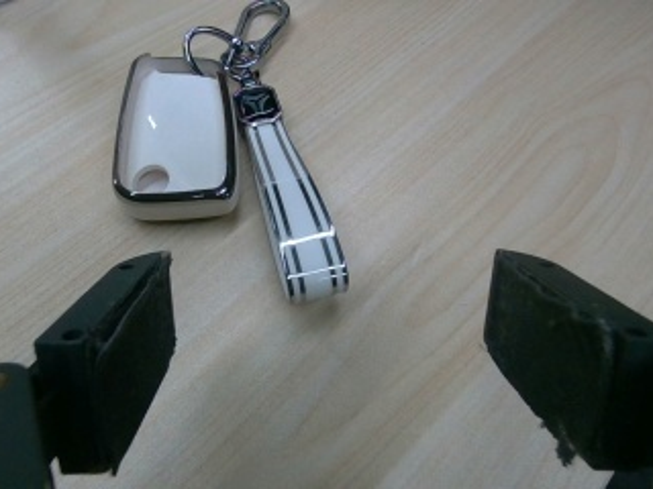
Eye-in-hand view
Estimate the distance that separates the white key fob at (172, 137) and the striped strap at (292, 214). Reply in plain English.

Close to 5.2 cm.

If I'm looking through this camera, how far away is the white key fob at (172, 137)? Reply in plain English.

Around 14.6 cm.

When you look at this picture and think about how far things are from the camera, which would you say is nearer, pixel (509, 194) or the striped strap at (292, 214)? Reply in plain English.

The nearer one is the striped strap at (292, 214).

